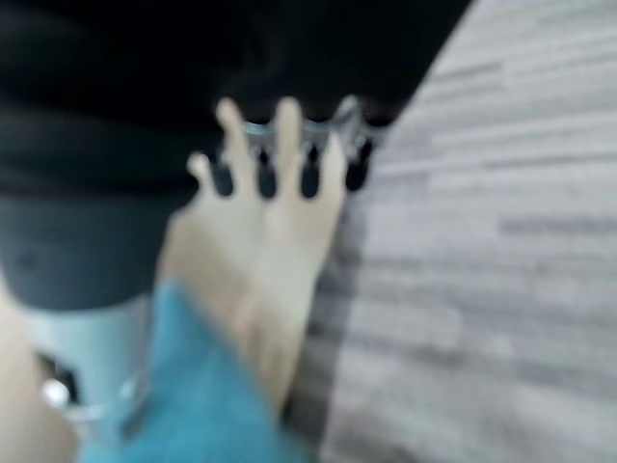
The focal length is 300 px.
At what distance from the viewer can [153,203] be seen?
0.076 metres

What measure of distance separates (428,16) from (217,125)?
0.163ft

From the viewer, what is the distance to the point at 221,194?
0.517 feet

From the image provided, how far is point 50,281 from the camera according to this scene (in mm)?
81

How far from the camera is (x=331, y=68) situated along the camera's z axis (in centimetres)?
6.7

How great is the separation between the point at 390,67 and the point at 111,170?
2.58 inches

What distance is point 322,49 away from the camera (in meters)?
0.064

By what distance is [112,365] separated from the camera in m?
0.110

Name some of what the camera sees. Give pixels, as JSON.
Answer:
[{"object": "cushion", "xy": [183, 406]}]

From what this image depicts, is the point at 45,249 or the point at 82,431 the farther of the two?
the point at 82,431

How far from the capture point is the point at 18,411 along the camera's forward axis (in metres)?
0.221

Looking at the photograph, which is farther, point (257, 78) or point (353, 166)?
point (353, 166)

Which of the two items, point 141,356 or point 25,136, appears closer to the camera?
point 25,136

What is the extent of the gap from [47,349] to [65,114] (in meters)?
0.083

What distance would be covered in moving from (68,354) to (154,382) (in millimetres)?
109

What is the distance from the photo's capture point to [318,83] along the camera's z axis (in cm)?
7.0

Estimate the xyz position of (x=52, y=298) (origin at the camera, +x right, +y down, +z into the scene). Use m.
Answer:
(-0.067, 0.015, 0.085)

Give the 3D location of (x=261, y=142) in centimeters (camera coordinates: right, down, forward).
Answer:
(-1.3, -4.3, 12.7)
